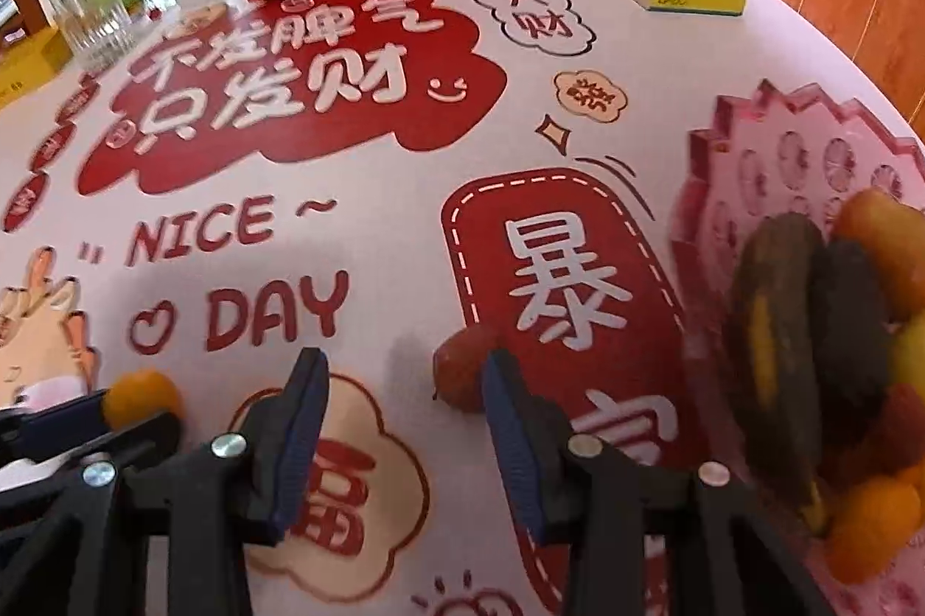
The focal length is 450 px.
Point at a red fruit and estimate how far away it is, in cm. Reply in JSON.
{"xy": [461, 368], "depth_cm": 15.0}
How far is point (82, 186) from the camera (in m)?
0.270
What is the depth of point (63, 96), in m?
0.375
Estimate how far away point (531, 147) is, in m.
0.239
